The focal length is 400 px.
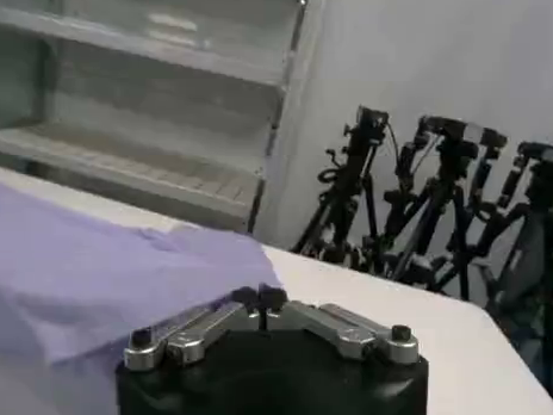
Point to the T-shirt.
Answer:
(41, 278)

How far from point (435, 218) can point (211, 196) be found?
66.2 centimetres

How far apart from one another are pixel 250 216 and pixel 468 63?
1.046 meters

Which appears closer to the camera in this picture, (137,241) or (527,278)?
(137,241)

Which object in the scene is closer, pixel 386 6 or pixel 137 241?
pixel 137 241

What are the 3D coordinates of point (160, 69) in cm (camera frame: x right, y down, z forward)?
(-41.9, -49.4, 139.8)

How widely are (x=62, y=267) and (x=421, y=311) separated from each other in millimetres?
521

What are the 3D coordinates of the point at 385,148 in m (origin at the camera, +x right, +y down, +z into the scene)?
(0.407, -0.221, 1.518)

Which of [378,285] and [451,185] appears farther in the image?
[451,185]

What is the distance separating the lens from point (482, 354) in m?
0.546

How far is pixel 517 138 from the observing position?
1537 millimetres

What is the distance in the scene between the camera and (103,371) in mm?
350

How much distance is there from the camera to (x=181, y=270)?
54.4 centimetres

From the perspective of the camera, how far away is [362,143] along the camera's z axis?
45.00 inches

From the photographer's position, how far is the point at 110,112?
4.778 feet

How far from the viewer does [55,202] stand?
66.5cm

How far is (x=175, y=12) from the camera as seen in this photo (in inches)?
53.72

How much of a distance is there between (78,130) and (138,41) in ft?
1.926
